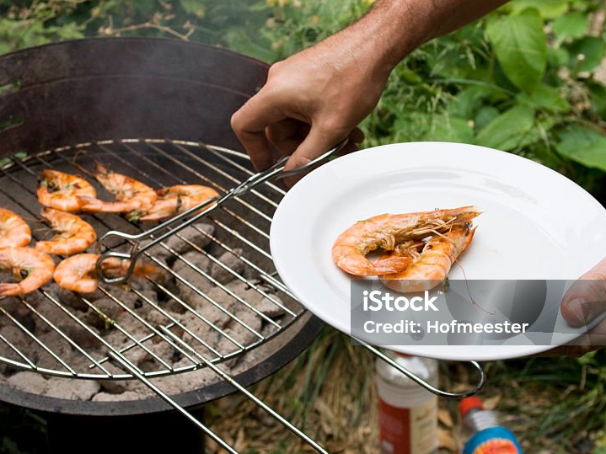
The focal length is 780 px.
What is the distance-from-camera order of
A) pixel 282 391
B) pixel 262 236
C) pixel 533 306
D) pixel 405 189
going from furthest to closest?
pixel 282 391 > pixel 262 236 > pixel 405 189 > pixel 533 306

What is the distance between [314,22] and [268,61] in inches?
10.9

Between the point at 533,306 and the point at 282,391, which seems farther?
the point at 282,391

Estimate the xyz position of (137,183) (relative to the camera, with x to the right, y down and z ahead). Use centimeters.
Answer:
(-60, -16, 283)

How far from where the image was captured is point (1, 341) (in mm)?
2355

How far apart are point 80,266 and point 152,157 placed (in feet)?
2.68

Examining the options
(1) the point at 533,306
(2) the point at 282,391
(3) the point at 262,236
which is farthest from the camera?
(2) the point at 282,391

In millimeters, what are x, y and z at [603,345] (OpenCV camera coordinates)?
(636, 252, 1700)

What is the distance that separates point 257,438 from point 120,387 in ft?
4.61

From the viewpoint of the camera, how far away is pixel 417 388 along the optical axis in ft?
10.5

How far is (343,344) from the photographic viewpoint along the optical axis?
359 cm

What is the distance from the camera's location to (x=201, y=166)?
3062 millimetres

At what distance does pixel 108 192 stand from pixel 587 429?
2.38 meters

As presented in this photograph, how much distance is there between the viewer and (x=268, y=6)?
3618 mm

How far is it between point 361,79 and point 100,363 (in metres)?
1.09

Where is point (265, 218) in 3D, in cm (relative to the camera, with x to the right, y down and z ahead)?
(-13, -3, 264)

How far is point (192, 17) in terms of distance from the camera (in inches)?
146

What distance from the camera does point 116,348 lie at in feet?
7.77

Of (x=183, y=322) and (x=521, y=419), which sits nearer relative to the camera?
(x=183, y=322)

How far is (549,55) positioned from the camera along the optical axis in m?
4.01

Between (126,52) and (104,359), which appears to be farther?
(126,52)

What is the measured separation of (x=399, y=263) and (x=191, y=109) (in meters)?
1.45

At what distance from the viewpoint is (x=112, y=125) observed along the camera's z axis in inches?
122
